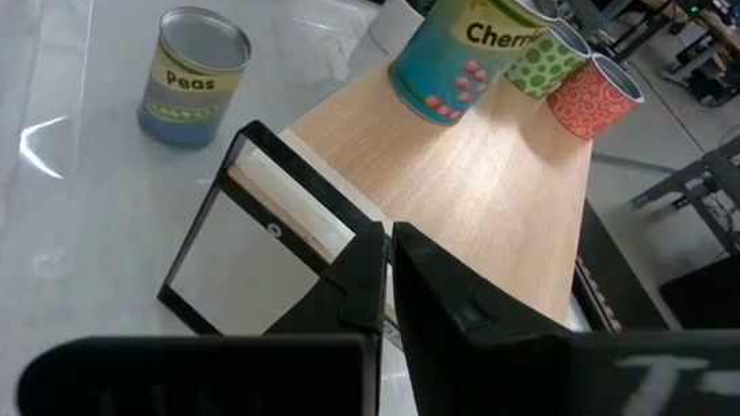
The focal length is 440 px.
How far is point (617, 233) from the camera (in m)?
2.380
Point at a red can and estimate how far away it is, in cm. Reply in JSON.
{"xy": [594, 98], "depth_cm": 40.4}
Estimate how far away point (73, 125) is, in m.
0.338
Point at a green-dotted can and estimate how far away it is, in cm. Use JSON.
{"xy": [557, 56], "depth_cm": 39.7}
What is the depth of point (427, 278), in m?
0.075
